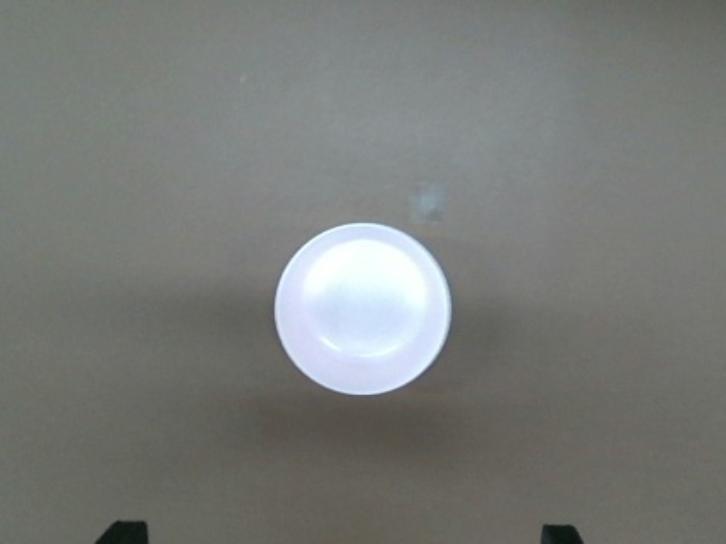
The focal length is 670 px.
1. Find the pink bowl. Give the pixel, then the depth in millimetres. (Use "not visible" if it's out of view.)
<359, 311>, 502 mm
